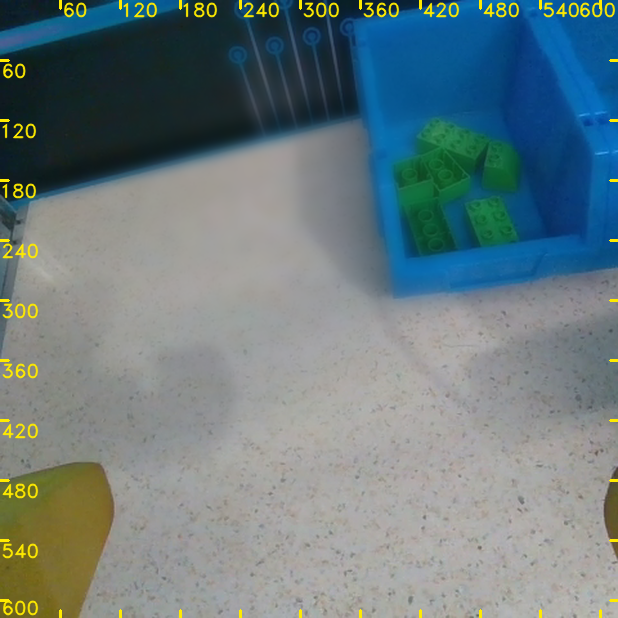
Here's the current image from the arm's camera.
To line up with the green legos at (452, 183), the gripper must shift right.
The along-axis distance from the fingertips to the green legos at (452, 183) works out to 0.387 meters.
